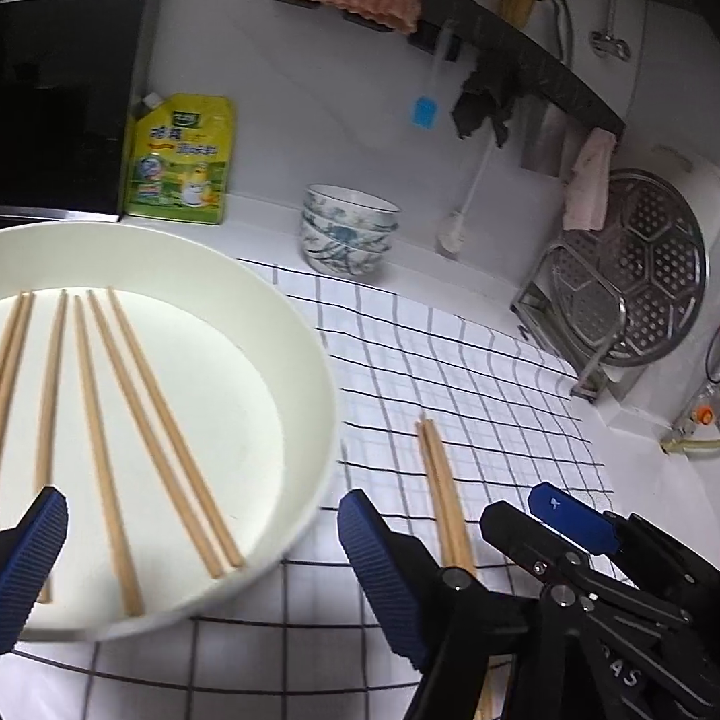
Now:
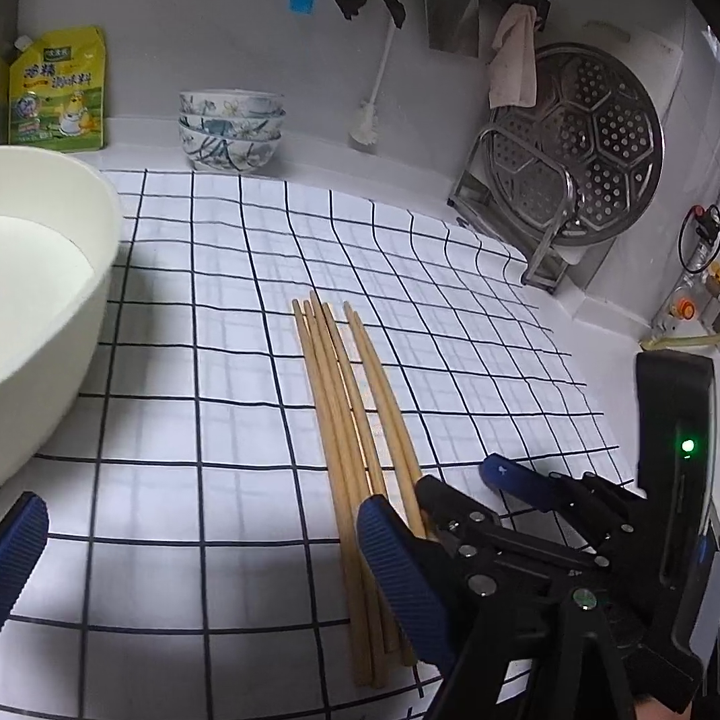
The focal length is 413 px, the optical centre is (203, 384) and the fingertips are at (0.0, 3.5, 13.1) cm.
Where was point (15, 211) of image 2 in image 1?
[171, 298]
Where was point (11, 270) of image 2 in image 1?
[188, 371]
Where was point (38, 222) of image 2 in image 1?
[197, 315]
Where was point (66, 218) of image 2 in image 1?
[235, 325]
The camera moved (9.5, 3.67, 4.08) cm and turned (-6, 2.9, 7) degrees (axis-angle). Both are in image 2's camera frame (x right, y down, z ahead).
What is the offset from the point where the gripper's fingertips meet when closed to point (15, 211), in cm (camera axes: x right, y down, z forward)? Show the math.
Match in image 1: (171, 298)
Lens distortion: too large to triangulate
Depth by eye ~ 27.5 cm
Right of the camera ~ -14.5 cm
Down from the camera ~ -13.3 cm
Offset = (right, down, depth) - fingertips = (-14.5, -13.3, 27.5) - (0.0, 3.5, 13.1) = (-14.5, -16.8, 14.4) cm
Would the fingertips close on that exact spot? no
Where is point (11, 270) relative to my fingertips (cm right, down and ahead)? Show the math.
Match in image 1: (188, 371)
Lens distortion: too large to triangulate
Depth by eye ~ 23.7 cm
Right of the camera ~ -12.3 cm
Down from the camera ~ -7.2 cm
Offset = (right, down, depth) - fingertips = (-12.3, -7.2, 23.7) - (0.0, 3.5, 13.1) = (-12.3, -10.7, 10.6) cm
Would the fingertips close on that exact spot? no
